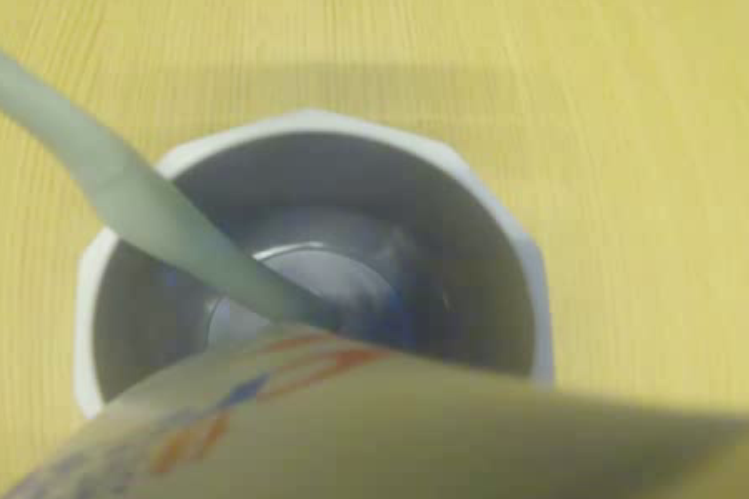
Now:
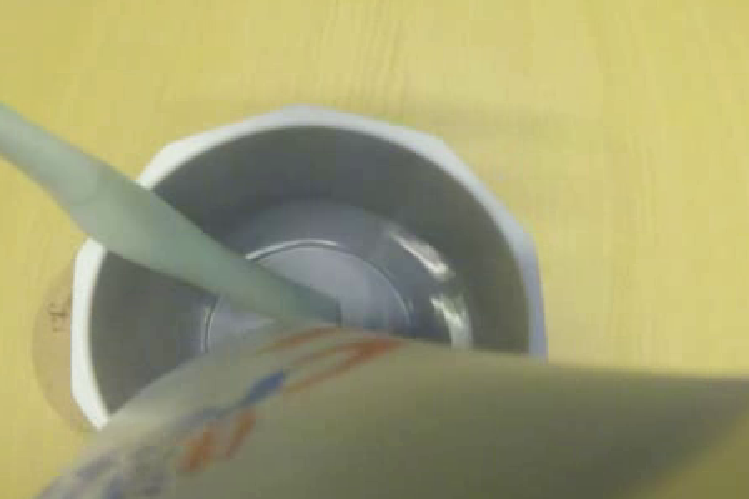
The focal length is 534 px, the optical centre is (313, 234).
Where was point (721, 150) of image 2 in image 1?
[490, 80]
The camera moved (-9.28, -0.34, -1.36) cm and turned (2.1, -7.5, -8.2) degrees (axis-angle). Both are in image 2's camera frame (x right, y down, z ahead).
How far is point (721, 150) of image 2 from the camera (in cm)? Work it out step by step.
Same point in image 1: (490, 80)
Lens distortion: too large to triangulate
Depth by eye ~ 19.9 cm
